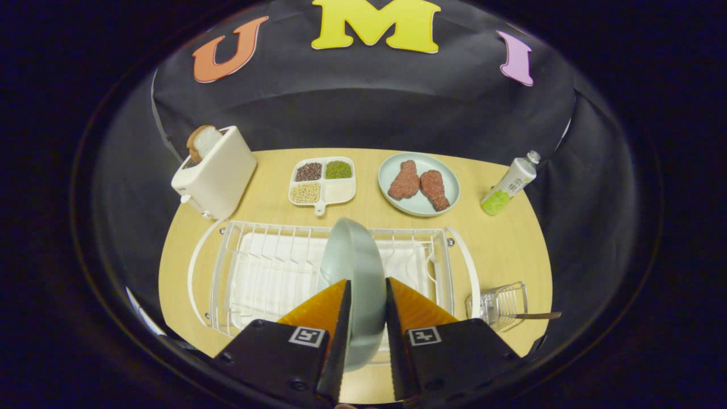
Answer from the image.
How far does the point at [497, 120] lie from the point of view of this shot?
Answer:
18.6 in
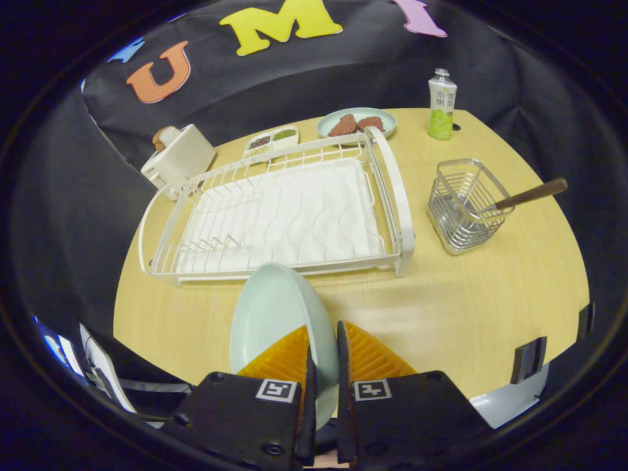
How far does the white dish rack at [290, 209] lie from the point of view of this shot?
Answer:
13.7 in
